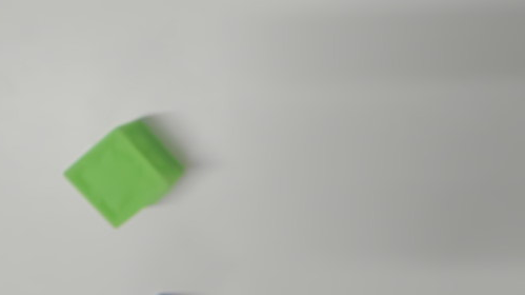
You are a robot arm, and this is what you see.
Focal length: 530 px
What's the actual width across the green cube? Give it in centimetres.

~7.1cm.

